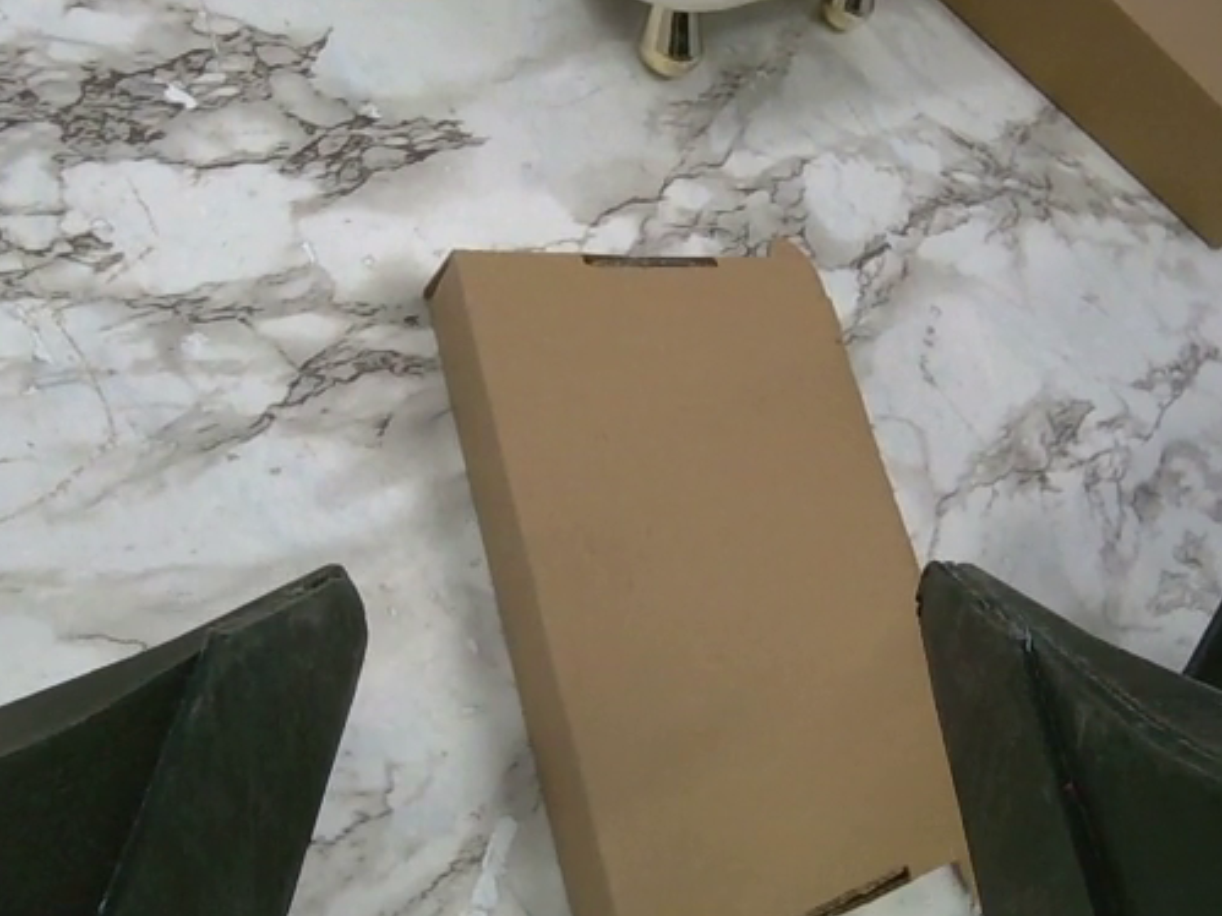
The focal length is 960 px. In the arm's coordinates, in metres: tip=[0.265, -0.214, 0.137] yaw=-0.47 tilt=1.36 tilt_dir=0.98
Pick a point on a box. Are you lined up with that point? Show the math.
Box: pixel (704, 564)
Going straight down, the gripper lands at: (416, 724)
Offset right in the image ~ 0.067 m
Offset up in the image ~ 0.045 m
Image right, in the arm's axes = (cos(yaw), sin(yaw)) = (cos(-0.47), sin(-0.47)) = (0.892, -0.453)
Image up, in the arm's axes = (-sin(yaw), cos(yaw)) = (0.453, 0.892)
Move = offset right * image right + offset up * image up = 0.067 * (0.892, -0.453) + 0.045 * (0.453, 0.892) = (0.080, 0.010) m
Goal = tip + move = (0.265, -0.214) + (0.080, 0.010) = (0.345, -0.204) m
Length of the move = sqrt(0.080**2 + 0.010**2) = 0.081 m
Lined up (within 0.02 m)? 0.081 >= 0.02, so no
